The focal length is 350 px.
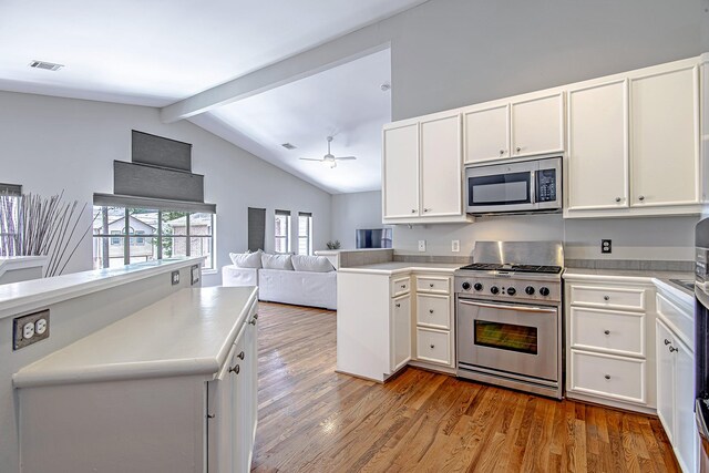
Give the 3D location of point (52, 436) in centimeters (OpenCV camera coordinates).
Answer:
(-78, 52, 91)

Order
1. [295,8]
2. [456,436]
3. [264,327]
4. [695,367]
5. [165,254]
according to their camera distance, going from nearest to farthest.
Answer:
1. [695,367]
2. [456,436]
3. [295,8]
4. [264,327]
5. [165,254]

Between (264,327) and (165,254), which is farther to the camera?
(165,254)

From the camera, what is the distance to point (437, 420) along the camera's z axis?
2229mm

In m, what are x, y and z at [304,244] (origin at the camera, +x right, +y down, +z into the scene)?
(-1.47, 0.23, 10.23)

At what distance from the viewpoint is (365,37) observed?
12.6 ft

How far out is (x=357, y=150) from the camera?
7.57 meters

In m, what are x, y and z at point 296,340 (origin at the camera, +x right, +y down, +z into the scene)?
(-0.66, 1.18, 3.97)

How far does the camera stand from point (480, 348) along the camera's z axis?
2.70 meters

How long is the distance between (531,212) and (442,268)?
84 cm

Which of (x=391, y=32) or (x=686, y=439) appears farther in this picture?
(x=391, y=32)

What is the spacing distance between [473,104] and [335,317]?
3.35 metres

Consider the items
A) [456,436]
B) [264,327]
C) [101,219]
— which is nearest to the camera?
[456,436]

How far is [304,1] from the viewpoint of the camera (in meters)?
3.32

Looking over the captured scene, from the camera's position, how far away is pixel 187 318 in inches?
55.6

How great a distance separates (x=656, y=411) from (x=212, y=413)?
8.54 ft

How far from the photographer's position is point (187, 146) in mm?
6945

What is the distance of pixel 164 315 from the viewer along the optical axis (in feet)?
4.88

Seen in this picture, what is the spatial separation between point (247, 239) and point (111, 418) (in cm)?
747

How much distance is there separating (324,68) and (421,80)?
1349 millimetres

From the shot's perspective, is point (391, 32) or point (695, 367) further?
point (391, 32)

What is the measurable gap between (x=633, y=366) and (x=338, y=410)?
1.89 metres

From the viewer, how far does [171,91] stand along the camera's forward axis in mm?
5387
